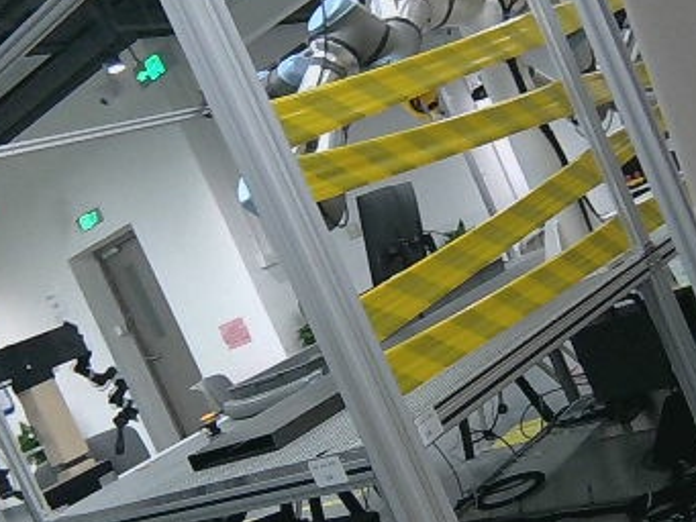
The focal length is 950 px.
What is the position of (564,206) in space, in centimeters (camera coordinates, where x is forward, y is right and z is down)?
(230.1, 53.1, -13.4)

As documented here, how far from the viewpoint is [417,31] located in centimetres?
224.3

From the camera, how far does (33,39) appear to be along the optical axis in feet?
6.021

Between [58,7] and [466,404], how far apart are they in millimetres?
1030

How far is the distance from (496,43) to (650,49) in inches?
49.20

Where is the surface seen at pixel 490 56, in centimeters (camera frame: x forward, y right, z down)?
(225.8, 34.1, -48.8)

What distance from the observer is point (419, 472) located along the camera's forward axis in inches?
26.43

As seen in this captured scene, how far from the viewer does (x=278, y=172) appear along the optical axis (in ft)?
2.017

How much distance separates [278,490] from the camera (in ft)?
5.803

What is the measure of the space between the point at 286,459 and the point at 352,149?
1.967 ft

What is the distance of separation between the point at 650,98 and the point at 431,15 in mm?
1243

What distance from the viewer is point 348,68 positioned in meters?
2.106

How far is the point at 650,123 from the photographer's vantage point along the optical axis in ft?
3.697

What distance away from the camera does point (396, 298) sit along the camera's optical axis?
69.15 inches

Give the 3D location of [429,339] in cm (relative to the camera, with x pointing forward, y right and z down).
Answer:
(178.8, 15.5, 14.9)

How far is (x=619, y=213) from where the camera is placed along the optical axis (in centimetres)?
247.7

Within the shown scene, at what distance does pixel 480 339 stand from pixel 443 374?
0.372 ft

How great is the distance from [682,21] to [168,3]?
2.212 feet
